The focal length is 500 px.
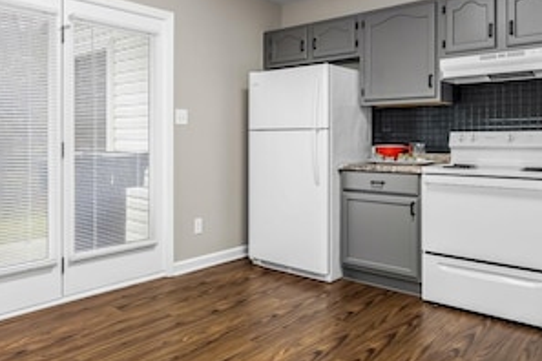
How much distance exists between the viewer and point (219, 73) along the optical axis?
418cm

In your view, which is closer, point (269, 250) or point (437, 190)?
point (437, 190)

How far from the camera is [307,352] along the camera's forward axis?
2619 mm

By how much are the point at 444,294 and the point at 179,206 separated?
6.34ft

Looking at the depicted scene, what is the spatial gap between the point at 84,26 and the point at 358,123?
7.41 ft

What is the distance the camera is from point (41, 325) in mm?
2761

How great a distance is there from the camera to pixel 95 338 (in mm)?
2635

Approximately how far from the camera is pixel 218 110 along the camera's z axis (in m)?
4.18

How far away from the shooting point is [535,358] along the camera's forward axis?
2.74 m

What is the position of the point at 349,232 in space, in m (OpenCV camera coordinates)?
(0.56, 0.38, 3.94)

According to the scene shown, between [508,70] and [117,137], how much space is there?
2614mm

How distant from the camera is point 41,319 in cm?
285

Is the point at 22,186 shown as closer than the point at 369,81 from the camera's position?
Yes

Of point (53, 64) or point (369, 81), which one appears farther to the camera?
point (369, 81)

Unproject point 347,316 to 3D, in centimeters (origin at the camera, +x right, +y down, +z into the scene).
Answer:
(43, 81, 318)

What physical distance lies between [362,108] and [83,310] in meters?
2.65

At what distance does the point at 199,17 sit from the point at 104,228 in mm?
1868

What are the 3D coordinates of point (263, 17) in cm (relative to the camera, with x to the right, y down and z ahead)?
(-10, -156, 466)

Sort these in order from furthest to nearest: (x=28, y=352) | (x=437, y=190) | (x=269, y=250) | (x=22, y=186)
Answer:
(x=269, y=250) > (x=437, y=190) > (x=22, y=186) > (x=28, y=352)

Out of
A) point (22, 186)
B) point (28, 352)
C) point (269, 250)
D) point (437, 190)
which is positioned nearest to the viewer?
point (28, 352)

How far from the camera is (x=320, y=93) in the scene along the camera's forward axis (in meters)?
3.79

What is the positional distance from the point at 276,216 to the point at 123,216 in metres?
1.25

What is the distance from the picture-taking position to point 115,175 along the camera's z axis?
3446 millimetres
